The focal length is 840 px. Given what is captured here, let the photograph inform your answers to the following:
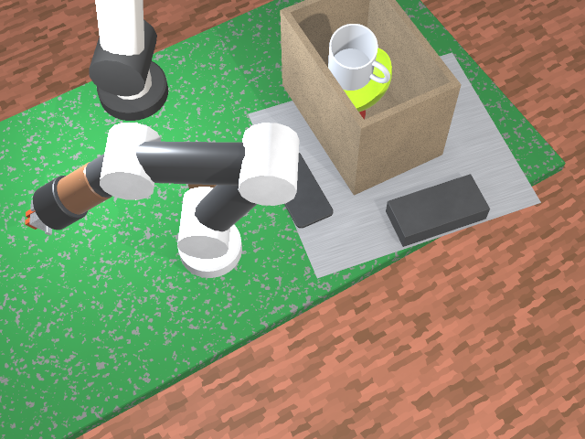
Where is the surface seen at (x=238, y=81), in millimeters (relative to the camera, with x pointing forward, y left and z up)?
(1751, 113, 285)

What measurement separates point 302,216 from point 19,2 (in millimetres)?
1679

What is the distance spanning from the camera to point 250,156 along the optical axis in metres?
1.26

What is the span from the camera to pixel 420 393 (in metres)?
2.14

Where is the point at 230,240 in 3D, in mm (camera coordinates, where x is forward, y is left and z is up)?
(1530, 112, -39)

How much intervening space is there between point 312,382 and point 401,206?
756mm

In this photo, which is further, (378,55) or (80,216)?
(378,55)

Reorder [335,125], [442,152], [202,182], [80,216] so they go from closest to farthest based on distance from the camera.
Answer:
[202,182] → [80,216] → [335,125] → [442,152]

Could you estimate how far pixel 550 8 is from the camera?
2.76 metres

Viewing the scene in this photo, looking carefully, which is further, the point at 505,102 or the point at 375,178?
the point at 505,102

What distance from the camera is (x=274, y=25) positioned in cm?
182.6

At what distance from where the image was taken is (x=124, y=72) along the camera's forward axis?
62.36 inches

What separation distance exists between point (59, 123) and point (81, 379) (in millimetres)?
544

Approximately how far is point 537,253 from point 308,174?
0.97 metres

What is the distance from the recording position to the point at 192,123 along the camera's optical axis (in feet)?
5.58

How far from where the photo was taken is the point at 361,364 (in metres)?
2.17

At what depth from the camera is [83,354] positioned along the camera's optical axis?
1.46 meters
